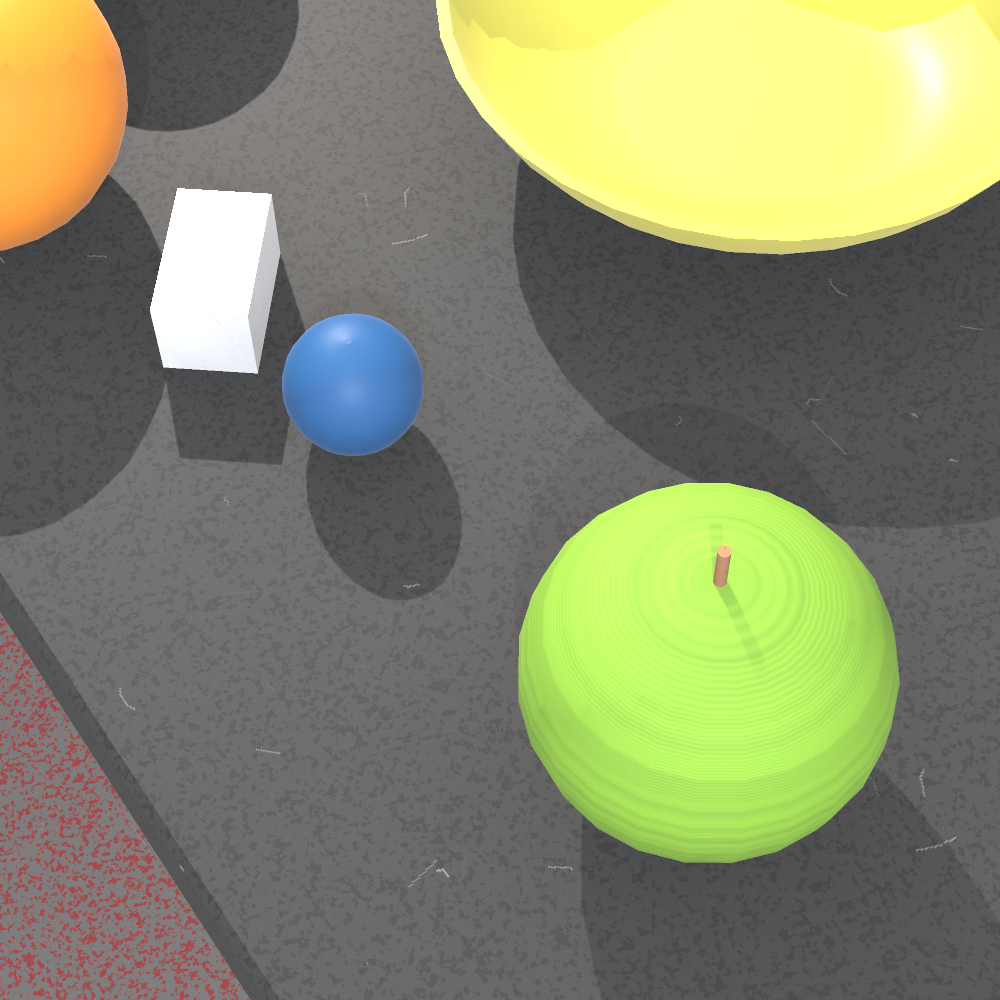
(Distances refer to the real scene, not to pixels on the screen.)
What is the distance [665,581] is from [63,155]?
18.4 cm

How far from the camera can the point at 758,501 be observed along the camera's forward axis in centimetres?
39.4

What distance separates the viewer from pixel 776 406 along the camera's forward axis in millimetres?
482

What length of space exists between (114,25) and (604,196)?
0.162m

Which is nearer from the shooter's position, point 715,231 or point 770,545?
point 770,545

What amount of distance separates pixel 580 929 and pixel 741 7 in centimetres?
25.7

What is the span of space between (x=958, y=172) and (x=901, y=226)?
4.3 centimetres

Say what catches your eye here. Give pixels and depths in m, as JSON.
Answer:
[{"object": "block", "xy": [216, 281], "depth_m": 0.476}]

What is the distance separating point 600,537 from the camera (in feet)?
1.288

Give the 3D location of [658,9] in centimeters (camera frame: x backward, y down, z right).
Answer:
(-54.7, -12.8, 4.1)

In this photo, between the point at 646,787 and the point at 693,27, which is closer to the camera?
the point at 646,787

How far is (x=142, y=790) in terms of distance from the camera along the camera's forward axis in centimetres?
43.0

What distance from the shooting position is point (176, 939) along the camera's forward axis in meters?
1.298

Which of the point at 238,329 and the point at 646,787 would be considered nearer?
the point at 646,787

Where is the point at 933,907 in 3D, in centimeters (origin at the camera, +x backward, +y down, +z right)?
(-41.4, 8.1, 8.6)

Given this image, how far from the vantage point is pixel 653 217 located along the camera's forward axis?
0.461m

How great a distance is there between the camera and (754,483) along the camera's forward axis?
47.0 cm

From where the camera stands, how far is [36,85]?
46.2 cm
